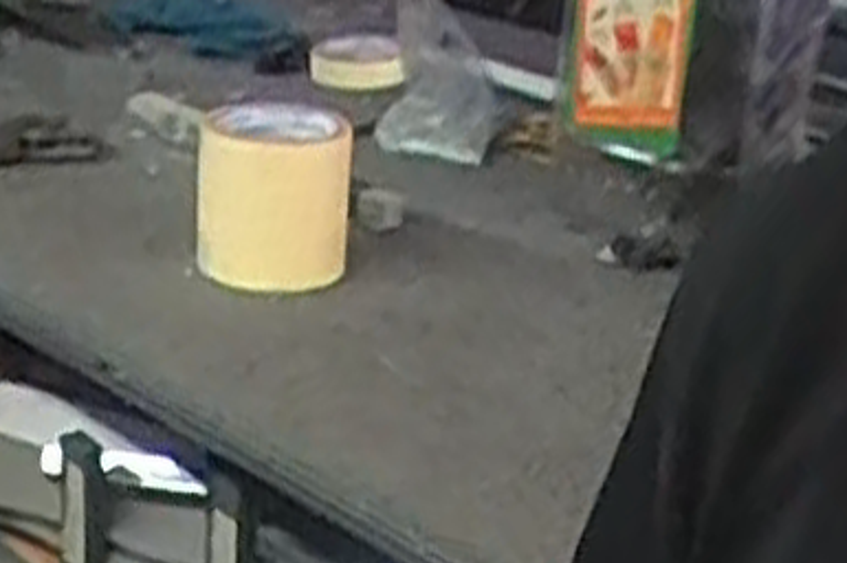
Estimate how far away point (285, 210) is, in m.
0.952
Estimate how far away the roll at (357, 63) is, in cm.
144.0
